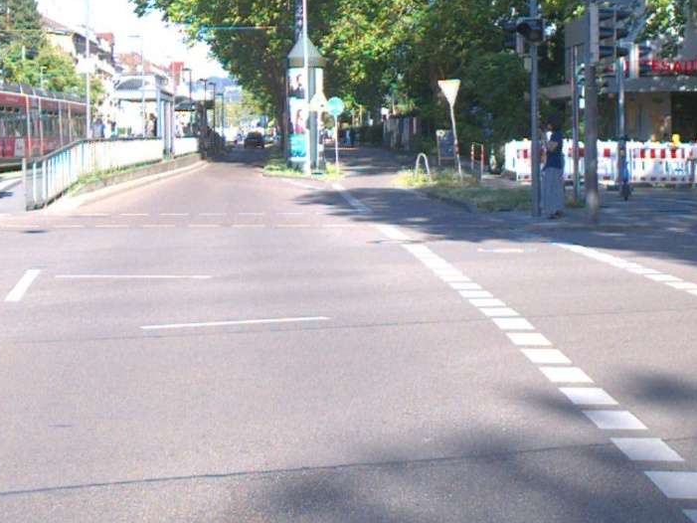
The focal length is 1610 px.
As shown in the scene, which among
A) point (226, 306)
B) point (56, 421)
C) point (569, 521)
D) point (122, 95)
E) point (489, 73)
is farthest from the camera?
point (122, 95)

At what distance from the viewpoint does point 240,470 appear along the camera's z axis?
6.91 meters

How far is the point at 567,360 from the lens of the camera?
10.1 meters

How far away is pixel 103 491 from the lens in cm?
665

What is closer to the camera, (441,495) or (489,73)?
(441,495)

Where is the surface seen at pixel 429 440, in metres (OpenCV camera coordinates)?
(0.37, 0.80, 7.63)

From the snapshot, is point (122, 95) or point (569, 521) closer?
point (569, 521)

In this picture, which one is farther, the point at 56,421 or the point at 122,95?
the point at 122,95

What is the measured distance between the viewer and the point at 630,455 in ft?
24.1

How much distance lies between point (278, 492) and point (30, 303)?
6577 mm

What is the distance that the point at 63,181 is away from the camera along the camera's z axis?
33.3 m

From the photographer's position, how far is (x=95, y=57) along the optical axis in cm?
3979

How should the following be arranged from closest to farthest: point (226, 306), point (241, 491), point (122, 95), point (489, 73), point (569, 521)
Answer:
point (569, 521) → point (241, 491) → point (226, 306) → point (489, 73) → point (122, 95)

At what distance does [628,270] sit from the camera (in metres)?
15.6

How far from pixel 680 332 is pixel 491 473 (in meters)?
4.68

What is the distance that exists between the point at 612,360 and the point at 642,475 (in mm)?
3171

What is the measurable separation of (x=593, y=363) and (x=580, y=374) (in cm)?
26

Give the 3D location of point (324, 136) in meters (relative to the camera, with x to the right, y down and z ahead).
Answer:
(-0.94, -4.65, 62.79)

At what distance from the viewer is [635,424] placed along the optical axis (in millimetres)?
8163

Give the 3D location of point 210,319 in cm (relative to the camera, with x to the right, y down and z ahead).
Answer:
(-101, 40, 1175)

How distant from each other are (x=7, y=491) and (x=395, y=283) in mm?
8073

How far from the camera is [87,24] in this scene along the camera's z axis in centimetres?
3968

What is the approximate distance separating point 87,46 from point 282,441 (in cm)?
3329
